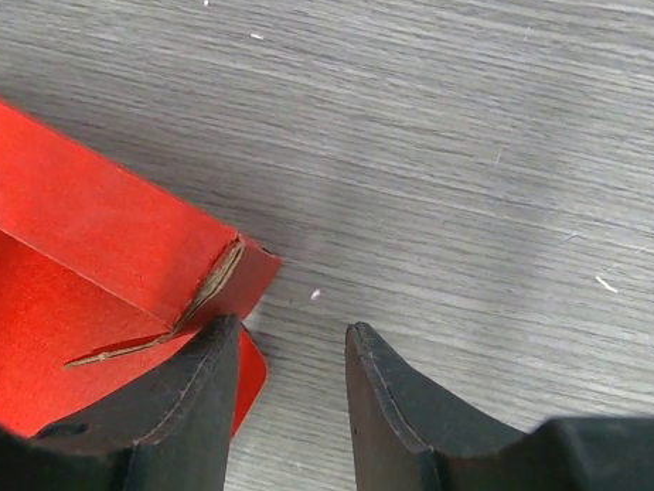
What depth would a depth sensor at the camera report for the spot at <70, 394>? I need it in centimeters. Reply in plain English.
Roughly 17.7 cm.

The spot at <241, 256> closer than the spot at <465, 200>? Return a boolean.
True

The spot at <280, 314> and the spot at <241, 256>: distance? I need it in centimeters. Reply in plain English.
About 6.7 cm, straight-line.

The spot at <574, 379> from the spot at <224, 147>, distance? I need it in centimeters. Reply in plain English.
About 14.0 cm apart.

